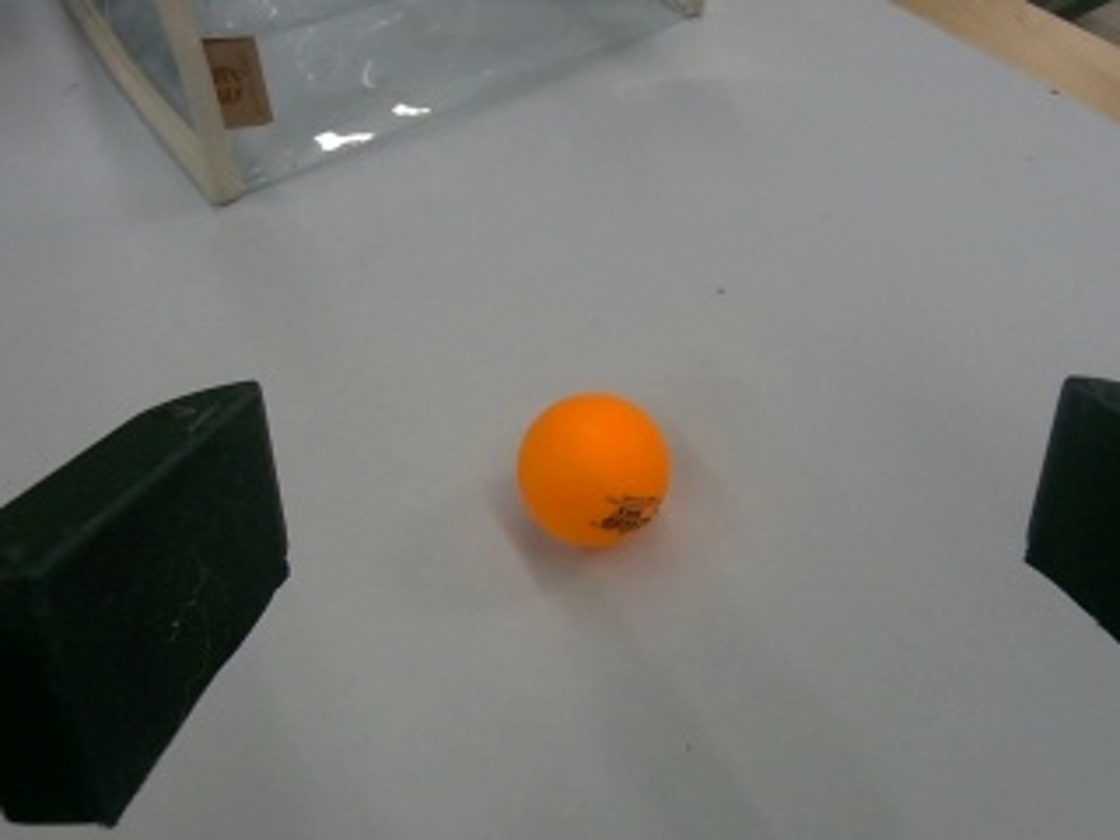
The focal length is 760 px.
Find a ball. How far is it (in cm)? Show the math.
Position in the image: (596, 470)
Endpoints: (516, 470), (670, 470)
Span in the image = 670 - 516 = 154 px
Real span ~ 3.9 cm
Depth = focal length * real span / span in the image = 760 * 3.9 / 154 = 19.2 cm
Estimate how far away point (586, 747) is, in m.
0.18
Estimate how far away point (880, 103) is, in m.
0.33
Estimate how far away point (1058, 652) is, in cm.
19.3
